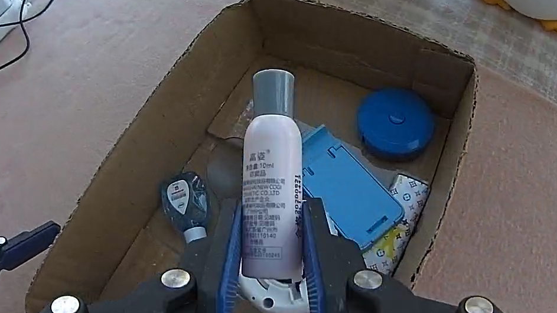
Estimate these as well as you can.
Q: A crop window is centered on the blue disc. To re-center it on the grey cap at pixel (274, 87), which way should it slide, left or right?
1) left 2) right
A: 1
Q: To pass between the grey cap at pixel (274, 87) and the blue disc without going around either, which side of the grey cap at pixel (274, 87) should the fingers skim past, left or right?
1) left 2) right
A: 2
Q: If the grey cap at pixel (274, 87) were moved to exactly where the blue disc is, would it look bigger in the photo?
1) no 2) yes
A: 1
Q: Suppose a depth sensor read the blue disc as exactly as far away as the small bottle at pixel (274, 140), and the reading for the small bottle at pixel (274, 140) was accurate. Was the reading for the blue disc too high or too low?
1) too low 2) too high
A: 1
